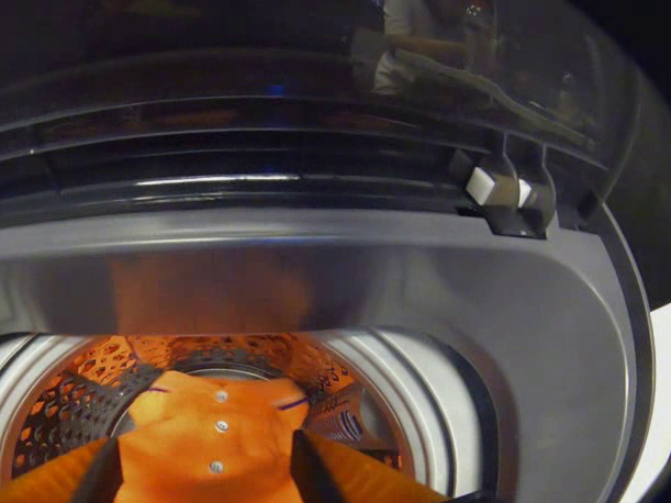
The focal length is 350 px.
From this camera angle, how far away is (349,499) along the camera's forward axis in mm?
87

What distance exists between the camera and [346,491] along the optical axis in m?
0.09

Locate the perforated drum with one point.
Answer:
[73, 404]

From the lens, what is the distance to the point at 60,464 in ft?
0.26

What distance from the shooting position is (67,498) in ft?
0.19
